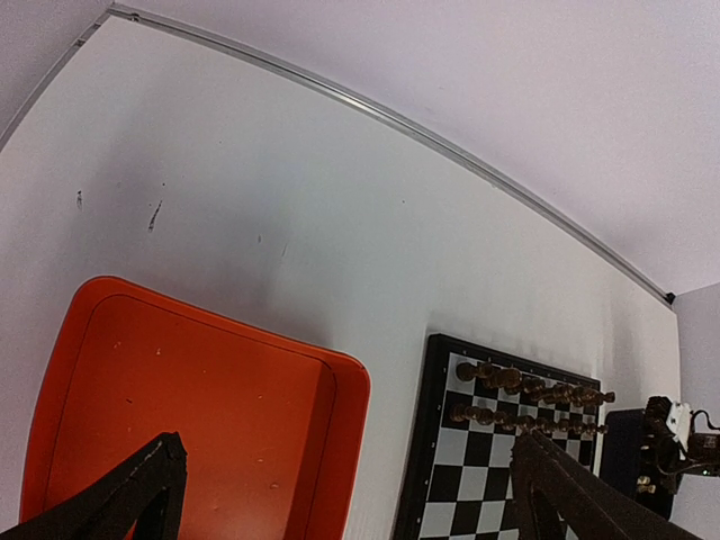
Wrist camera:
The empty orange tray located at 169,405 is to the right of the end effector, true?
no
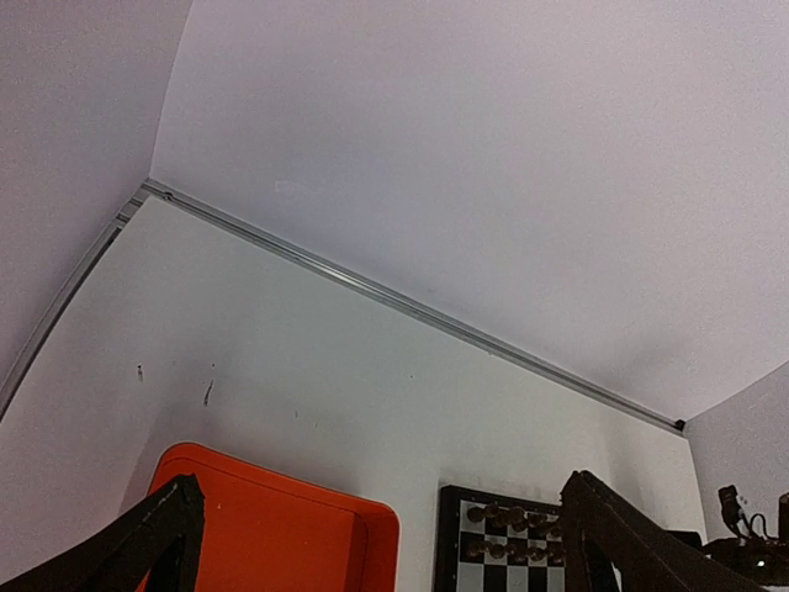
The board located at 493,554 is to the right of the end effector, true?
yes
